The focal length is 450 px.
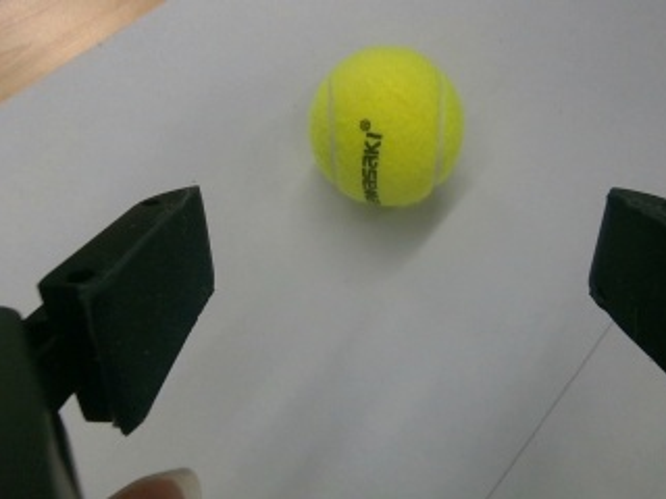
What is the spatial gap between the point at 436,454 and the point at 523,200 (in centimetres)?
12.4

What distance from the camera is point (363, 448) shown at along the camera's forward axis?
175 millimetres

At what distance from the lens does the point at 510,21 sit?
26.1 centimetres

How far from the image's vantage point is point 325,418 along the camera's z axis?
0.587 ft

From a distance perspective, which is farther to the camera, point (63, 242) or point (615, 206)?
point (63, 242)

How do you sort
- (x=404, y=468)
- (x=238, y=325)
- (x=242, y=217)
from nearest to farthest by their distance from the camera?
1. (x=404, y=468)
2. (x=238, y=325)
3. (x=242, y=217)

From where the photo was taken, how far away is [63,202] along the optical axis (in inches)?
8.78

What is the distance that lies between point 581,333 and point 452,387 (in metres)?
0.063

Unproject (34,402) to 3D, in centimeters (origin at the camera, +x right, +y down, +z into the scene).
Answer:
(-3.4, 1.7, 5.4)

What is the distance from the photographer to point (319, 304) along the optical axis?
7.77 inches

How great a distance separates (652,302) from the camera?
3.02 inches

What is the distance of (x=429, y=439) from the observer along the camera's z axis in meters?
0.175

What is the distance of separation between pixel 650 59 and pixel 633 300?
24.5cm

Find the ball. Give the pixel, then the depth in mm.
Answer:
[386, 125], 164 mm

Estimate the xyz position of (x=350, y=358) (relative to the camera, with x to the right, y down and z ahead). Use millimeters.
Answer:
(8, 46, 188)

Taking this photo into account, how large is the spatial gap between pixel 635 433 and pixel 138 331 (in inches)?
7.61

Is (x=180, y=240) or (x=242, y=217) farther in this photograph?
(x=242, y=217)

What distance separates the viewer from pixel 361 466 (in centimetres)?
17.2
